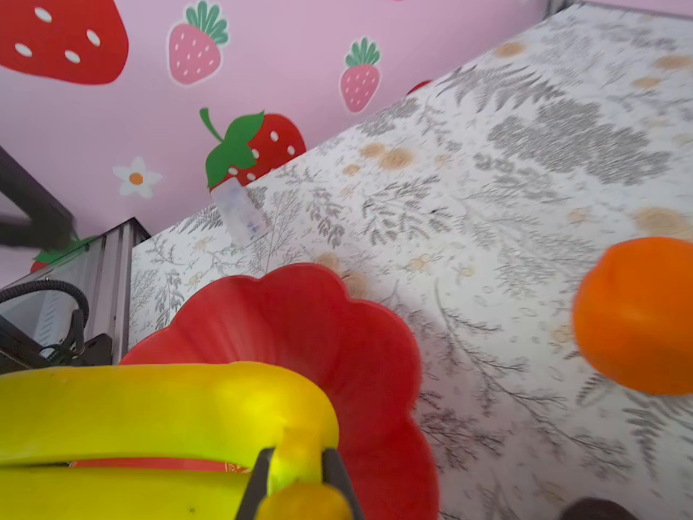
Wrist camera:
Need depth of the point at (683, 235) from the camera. Somewhere near 29.5 centimetres.
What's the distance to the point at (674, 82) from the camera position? Close to 39.8 centimetres.
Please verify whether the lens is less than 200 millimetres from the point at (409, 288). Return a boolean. false
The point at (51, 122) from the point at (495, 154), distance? roughly 52.6 centimetres
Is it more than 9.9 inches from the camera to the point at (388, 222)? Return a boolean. true
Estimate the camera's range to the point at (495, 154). It's roughly 40.2 centimetres from the lens.
